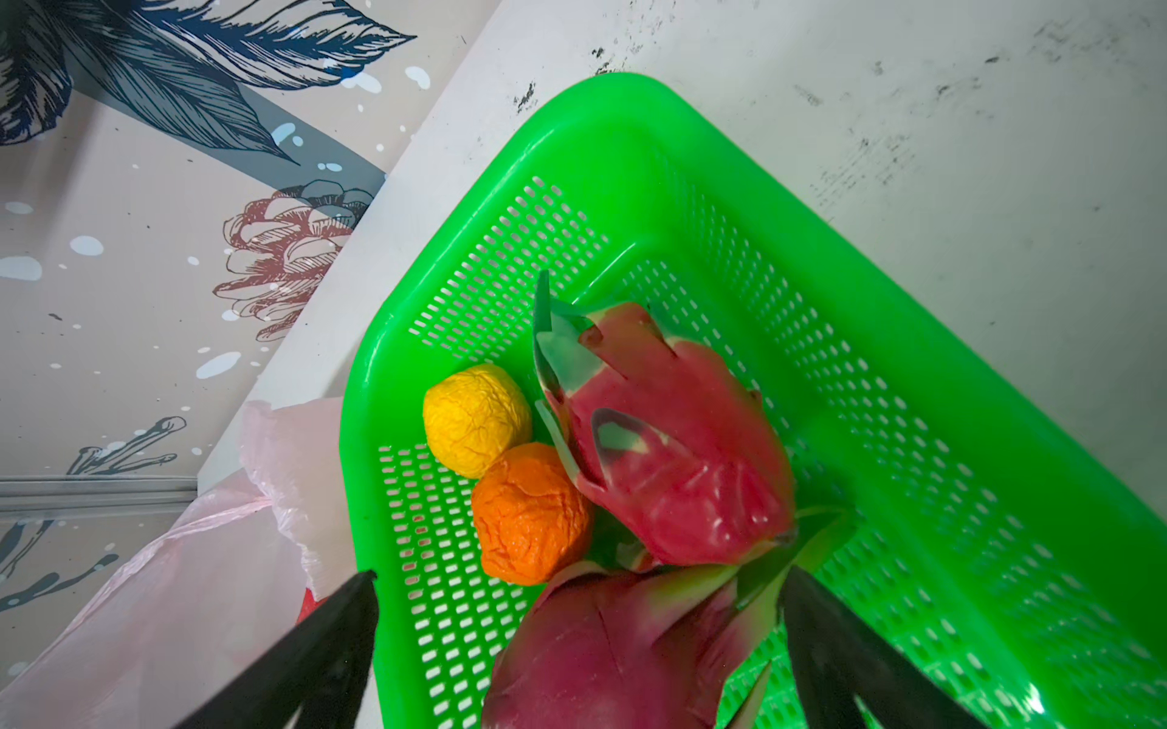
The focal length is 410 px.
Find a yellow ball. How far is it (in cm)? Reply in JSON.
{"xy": [476, 414], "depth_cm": 25.4}
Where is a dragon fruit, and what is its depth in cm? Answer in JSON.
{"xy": [662, 434], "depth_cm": 14.0}
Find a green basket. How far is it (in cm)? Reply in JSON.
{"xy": [1003, 563], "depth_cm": 12.8}
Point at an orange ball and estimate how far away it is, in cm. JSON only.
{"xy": [532, 514], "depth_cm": 21.0}
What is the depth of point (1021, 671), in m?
0.15
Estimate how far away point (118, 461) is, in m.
0.63
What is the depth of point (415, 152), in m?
0.49
